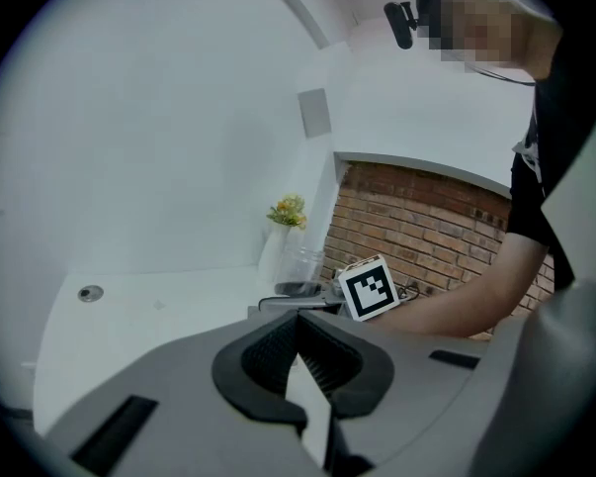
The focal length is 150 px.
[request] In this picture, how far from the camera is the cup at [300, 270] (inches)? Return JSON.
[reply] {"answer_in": 8.1}
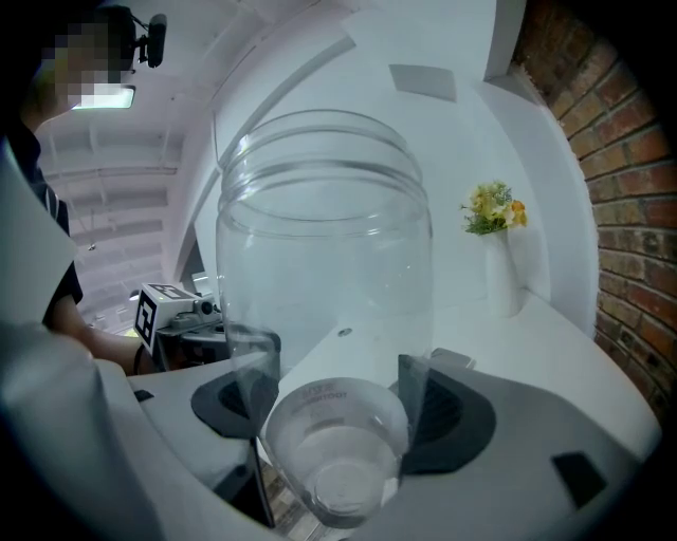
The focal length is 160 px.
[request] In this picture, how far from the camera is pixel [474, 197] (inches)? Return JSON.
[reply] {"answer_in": 11.8}
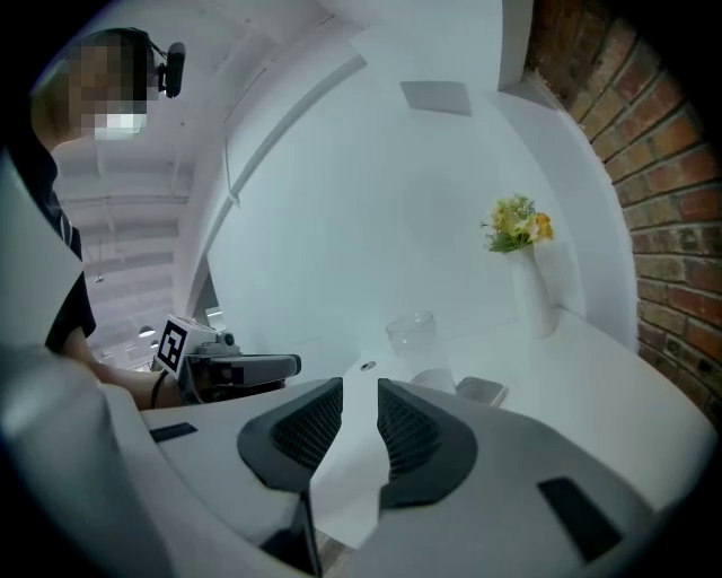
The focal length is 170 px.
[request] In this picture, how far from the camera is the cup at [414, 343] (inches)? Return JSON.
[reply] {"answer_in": 8.1}
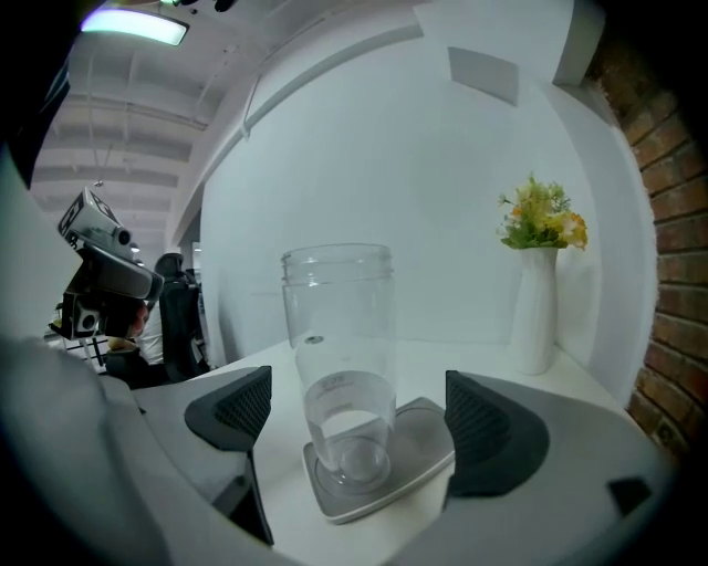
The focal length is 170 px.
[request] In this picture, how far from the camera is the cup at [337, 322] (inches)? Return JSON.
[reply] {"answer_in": 3.6}
